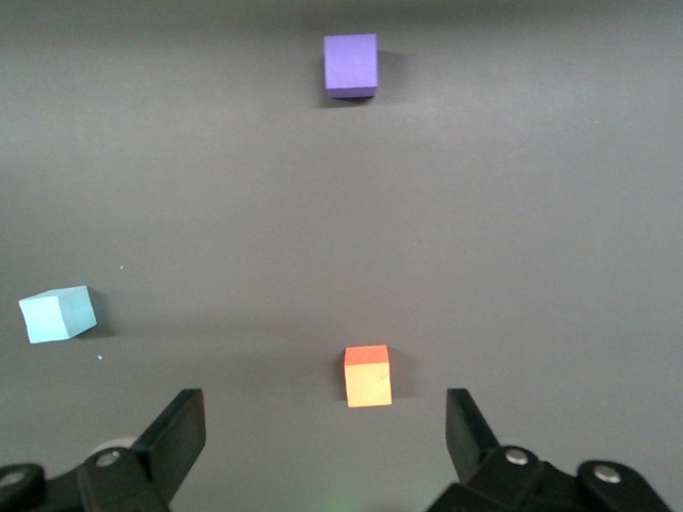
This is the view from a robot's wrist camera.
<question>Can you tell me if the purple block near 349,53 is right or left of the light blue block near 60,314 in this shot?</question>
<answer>right</answer>
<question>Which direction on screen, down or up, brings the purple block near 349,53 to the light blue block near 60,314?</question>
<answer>down</answer>
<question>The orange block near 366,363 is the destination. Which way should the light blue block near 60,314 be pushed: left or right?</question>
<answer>right</answer>
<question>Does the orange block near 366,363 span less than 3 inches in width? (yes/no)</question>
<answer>yes</answer>
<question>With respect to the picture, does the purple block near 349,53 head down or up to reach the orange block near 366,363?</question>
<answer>down</answer>
